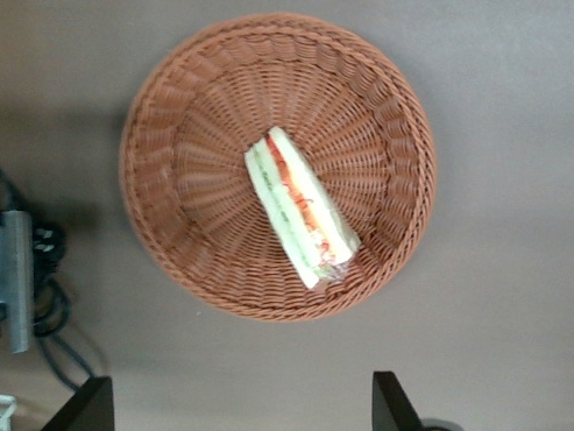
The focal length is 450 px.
**Question:** Estimate the camera's range to the surface at column 458, row 141. Say it as you would aloud.
**Answer:** forty-five centimetres

**Question:** Distance between the surface at column 539, row 358 and the surface at column 458, row 141 please
Say it as you would aloud.
**Answer:** twenty-nine centimetres

**Question:** Please verify whether the lens is less than 70 centimetres from the surface at column 156, row 276.
**Answer:** yes

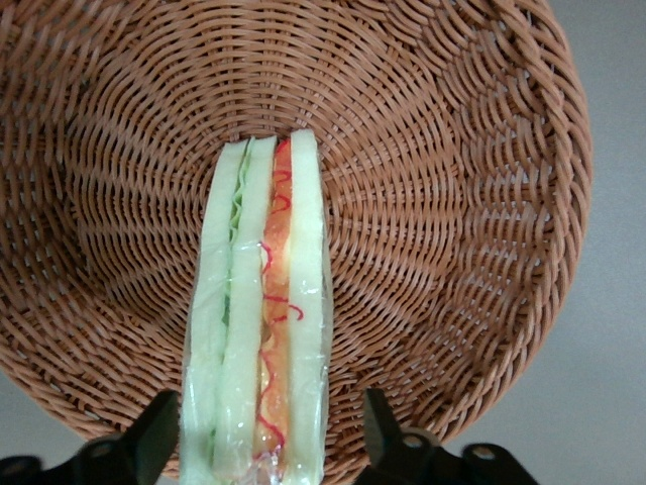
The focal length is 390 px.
**Question:** Estimate the camera's range to the surface at column 84, row 351. Say it as you would aloud.
**Answer:** twenty-two centimetres

**Question:** Distance between the surface at column 463, row 204 and the surface at column 608, row 366 please
Say it as you would aloud.
**Answer:** fifteen centimetres

**Question:** Please verify whether the lens is less than 10 centimetres from the surface at column 607, row 93.
**Answer:** no

